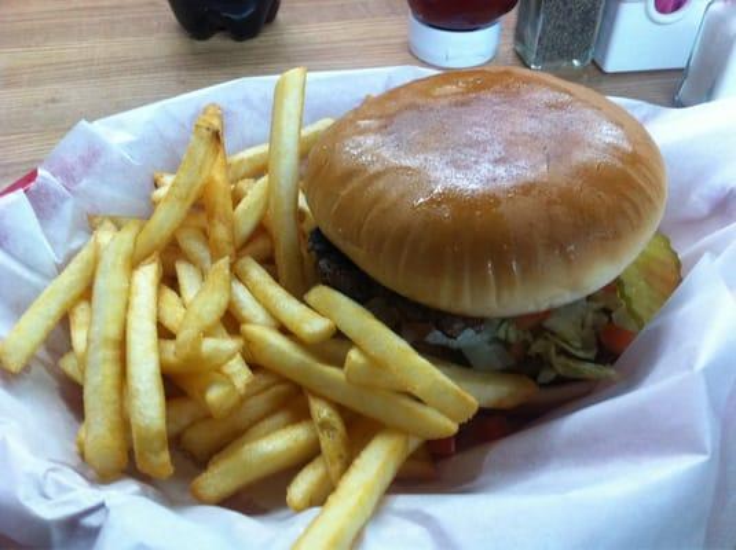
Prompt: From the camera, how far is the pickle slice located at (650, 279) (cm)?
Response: Roughly 35.5 cm.

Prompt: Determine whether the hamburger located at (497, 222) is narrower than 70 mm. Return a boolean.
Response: False

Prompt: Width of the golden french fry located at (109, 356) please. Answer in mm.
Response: I'd say 9 mm.

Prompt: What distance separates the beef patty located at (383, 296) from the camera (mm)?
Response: That's 344 mm.

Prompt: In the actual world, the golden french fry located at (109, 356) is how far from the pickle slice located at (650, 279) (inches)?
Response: I'd say 6.5 in.

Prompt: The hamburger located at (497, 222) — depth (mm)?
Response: Around 314 mm.

